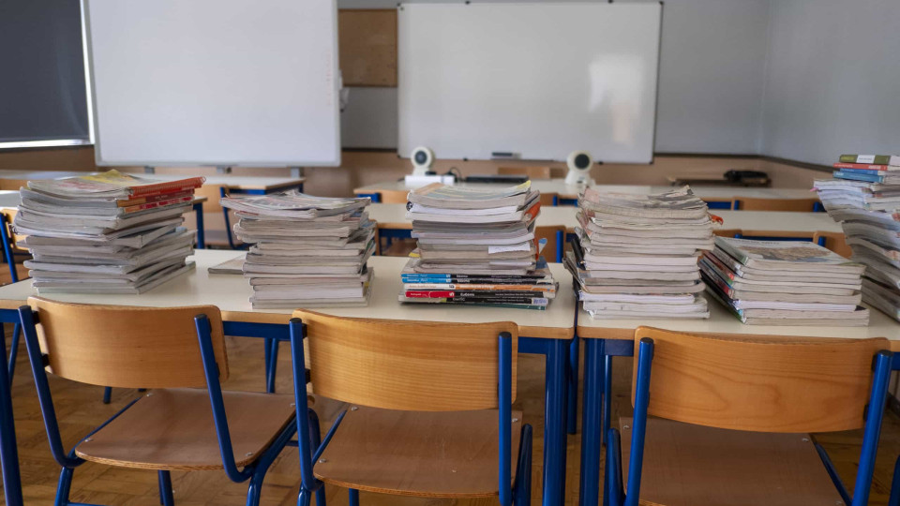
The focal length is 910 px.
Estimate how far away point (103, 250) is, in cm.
187.6
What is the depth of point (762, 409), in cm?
152.1
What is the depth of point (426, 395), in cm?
156.5
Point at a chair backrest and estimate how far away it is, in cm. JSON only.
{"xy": [760, 381], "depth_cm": 150.5}
